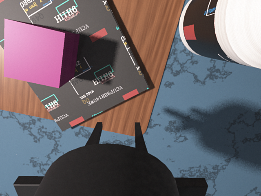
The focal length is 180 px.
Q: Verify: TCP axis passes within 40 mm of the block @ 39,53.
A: No.
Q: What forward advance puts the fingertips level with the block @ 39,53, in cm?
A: Projected onto the approach axis, the distance from the fingertips to the block @ 39,53 comes to 2.5 cm.
